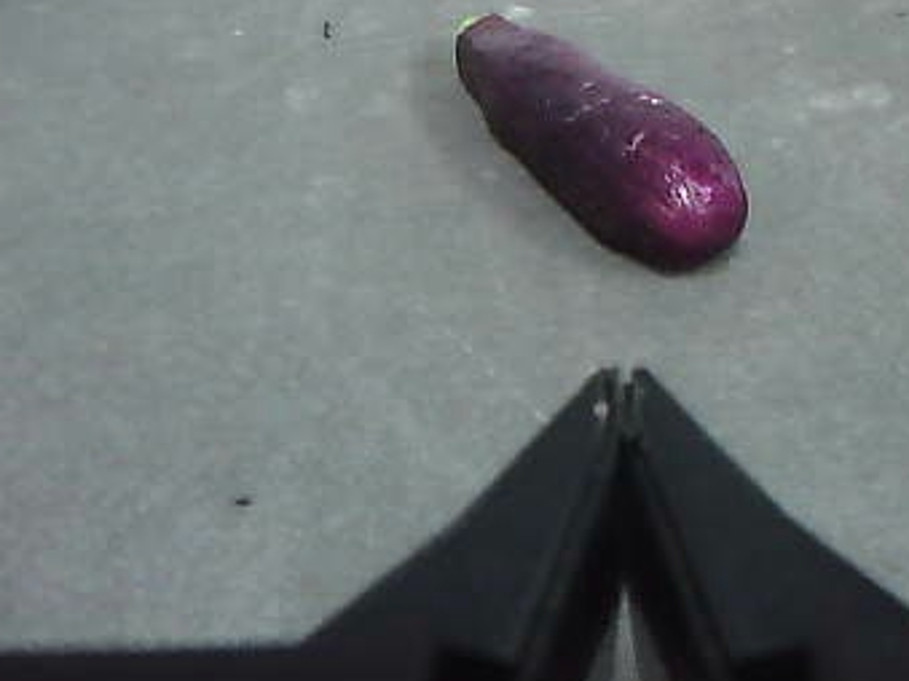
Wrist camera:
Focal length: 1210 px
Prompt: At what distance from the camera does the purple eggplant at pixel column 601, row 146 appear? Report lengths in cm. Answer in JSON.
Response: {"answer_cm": 34.7}

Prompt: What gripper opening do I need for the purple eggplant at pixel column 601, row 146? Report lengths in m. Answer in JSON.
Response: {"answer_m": 0.042}

